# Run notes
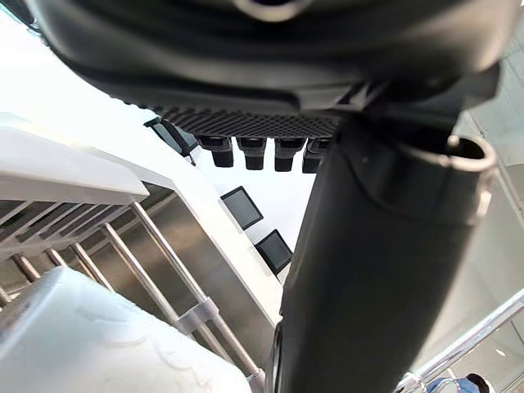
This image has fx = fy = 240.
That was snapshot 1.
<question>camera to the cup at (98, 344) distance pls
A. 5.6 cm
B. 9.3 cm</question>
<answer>B</answer>
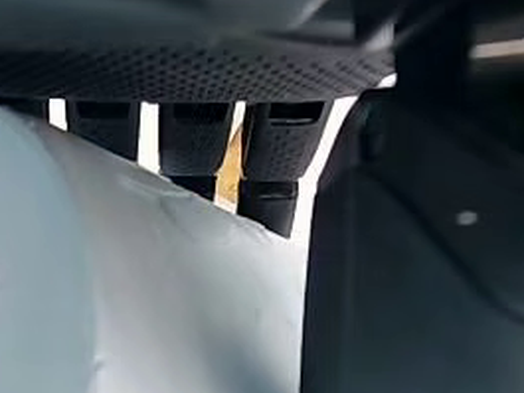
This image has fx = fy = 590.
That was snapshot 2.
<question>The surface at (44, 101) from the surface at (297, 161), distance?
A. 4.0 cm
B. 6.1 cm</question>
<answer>B</answer>
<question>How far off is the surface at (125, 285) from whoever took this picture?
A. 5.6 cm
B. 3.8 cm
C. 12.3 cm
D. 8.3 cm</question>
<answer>A</answer>
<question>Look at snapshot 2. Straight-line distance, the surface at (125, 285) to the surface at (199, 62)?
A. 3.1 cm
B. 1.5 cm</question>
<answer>A</answer>
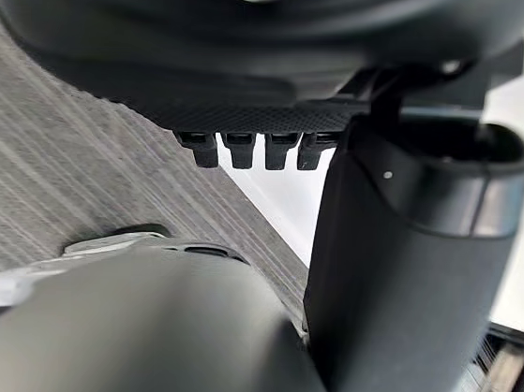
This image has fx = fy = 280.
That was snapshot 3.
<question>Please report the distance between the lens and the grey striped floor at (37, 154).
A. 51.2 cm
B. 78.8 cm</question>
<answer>A</answer>
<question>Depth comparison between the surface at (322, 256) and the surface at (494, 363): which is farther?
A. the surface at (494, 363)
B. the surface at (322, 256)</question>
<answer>A</answer>
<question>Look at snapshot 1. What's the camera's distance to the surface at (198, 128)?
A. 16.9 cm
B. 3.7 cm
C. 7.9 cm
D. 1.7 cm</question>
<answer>C</answer>
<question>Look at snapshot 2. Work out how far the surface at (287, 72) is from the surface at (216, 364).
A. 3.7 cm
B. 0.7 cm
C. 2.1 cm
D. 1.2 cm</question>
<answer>A</answer>
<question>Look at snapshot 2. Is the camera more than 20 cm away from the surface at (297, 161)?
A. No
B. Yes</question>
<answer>A</answer>
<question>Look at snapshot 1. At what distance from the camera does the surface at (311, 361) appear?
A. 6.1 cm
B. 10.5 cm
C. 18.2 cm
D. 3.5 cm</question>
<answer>A</answer>
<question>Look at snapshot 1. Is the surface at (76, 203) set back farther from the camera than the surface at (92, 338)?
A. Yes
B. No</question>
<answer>A</answer>
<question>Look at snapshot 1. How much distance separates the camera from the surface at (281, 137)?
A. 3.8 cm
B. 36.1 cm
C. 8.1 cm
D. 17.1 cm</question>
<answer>C</answer>
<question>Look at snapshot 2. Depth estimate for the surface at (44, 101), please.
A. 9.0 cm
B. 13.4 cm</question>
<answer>A</answer>
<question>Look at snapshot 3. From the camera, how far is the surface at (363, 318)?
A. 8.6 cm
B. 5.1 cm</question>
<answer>B</answer>
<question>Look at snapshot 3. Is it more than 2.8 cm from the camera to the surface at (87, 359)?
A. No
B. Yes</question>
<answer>B</answer>
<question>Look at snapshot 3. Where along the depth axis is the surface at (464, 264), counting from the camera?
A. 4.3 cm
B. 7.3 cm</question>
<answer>A</answer>
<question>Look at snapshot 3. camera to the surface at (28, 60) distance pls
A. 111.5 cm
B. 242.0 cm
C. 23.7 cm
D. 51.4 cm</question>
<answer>D</answer>
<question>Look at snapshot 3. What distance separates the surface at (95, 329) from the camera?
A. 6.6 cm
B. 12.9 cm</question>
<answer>A</answer>
